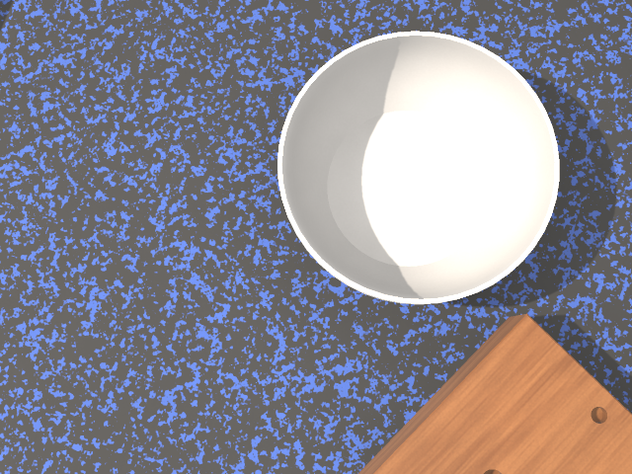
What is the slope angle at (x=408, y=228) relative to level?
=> 0°
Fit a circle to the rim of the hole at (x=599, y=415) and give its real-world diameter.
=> 6 mm
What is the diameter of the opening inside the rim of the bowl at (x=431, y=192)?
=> 92 mm
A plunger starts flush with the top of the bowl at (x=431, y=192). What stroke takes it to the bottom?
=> 35 mm
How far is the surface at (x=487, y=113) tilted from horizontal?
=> 57°
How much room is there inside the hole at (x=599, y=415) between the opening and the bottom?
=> 4 mm
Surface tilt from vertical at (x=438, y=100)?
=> 41°
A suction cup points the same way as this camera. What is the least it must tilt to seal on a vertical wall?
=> 81°
